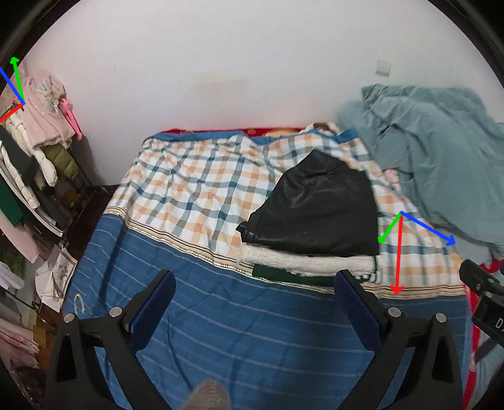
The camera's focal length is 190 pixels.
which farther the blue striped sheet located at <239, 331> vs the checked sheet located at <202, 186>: the checked sheet
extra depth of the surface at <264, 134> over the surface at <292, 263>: 46.5 cm
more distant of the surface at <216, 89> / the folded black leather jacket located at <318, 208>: the surface at <216, 89>
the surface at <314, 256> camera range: 33.8 cm
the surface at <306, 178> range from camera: 35.8 cm
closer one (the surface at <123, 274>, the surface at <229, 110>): the surface at <123, 274>
